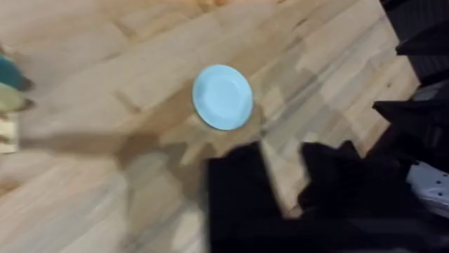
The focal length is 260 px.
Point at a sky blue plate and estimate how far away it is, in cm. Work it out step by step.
Position in the image: (222, 88)
Endpoints: (222, 65), (222, 129)
Size in pixels = 129 - 65 = 64 px
True size ≈ 11.2 cm
Distance = focal length * true size / size in pixels = 260 * 11.2 / 64 = 45.5 cm
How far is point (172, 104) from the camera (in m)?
0.400
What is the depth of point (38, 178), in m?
0.307
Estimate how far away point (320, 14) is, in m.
0.600
